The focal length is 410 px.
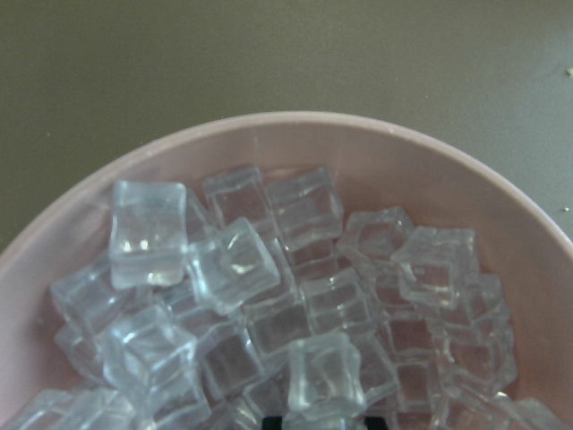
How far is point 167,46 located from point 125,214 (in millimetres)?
129

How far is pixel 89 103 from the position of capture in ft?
0.704

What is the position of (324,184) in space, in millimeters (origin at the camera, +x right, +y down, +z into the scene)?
(14, -11, 152)

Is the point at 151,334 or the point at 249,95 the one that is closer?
the point at 151,334

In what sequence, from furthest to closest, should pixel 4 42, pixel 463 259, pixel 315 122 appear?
pixel 4 42 → pixel 463 259 → pixel 315 122

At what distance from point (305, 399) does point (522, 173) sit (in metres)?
0.180

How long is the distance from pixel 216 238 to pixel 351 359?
0.067 m

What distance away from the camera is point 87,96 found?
0.705ft

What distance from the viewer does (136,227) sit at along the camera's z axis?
13.6 centimetres

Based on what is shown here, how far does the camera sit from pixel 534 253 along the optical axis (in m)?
0.134

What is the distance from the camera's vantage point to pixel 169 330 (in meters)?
0.144

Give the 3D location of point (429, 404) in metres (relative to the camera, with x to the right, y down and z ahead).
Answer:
(0.055, 0.074, 0.160)

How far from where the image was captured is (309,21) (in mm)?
235

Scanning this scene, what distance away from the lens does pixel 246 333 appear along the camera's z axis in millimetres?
155

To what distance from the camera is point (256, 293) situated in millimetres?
150

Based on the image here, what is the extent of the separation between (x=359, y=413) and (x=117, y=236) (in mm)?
106

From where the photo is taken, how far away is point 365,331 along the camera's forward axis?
163 millimetres

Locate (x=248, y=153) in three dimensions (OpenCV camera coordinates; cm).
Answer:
(-1.3, -2.0, 13.6)

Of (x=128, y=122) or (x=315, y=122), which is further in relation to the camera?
(x=128, y=122)

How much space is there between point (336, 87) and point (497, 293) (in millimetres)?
138

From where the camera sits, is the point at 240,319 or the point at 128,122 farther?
the point at 128,122

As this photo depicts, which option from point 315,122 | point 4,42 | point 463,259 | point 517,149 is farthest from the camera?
point 517,149

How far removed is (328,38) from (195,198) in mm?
140
